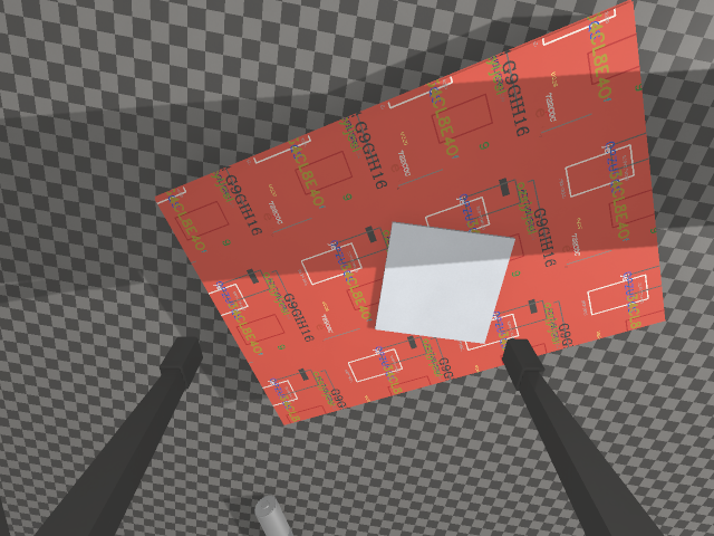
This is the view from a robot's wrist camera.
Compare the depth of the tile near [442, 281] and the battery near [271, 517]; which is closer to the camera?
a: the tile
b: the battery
a
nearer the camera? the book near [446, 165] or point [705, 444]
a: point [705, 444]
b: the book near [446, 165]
b
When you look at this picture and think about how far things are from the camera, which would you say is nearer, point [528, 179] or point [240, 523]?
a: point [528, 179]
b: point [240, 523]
a
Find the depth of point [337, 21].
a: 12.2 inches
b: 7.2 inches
b
